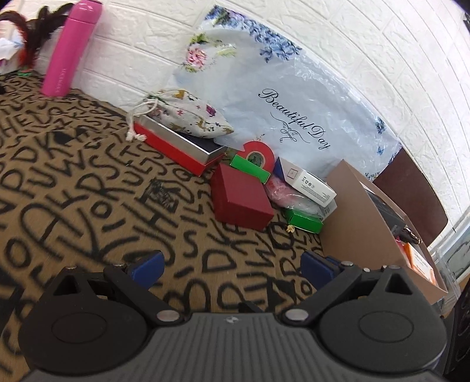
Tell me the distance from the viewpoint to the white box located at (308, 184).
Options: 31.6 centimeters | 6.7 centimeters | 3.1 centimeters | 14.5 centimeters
31.6 centimeters
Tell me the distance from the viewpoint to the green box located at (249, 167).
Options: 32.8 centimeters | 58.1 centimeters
32.8 centimeters
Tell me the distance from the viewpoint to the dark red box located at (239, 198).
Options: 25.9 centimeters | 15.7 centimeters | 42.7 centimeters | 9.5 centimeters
25.9 centimeters
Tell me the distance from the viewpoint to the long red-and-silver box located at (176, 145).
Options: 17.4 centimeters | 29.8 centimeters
29.8 centimeters
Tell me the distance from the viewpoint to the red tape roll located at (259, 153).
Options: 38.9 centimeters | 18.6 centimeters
38.9 centimeters
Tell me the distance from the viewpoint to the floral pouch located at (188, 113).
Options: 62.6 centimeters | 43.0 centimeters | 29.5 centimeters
29.5 centimeters
